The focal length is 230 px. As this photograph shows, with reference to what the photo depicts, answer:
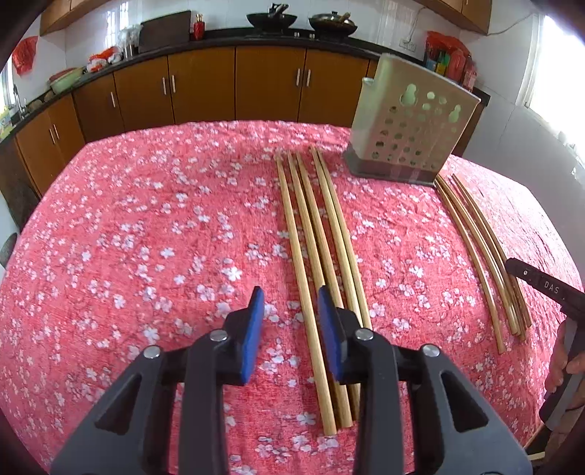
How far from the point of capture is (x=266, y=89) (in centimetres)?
106.8

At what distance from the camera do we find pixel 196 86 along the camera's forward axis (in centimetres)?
96.5

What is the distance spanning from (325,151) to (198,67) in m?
1.152

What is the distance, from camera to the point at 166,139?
0.266 m

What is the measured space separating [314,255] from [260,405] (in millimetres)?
110

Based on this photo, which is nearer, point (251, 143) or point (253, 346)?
point (253, 346)

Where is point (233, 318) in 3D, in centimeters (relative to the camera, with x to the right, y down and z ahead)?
(-2.5, 3.5, 9.2)

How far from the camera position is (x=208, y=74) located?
92.4 centimetres

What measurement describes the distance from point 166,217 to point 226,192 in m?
0.062

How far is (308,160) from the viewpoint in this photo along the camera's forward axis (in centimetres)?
25.5

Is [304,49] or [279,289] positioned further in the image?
[304,49]

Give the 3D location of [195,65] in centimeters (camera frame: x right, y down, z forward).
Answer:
(-52.1, -93.6, 86.1)

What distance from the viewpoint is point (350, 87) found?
1093 millimetres

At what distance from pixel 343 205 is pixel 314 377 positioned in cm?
15.4

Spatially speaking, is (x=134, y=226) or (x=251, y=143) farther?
(x=251, y=143)

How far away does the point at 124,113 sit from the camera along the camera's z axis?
3.097ft

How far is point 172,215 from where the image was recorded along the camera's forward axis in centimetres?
18.1
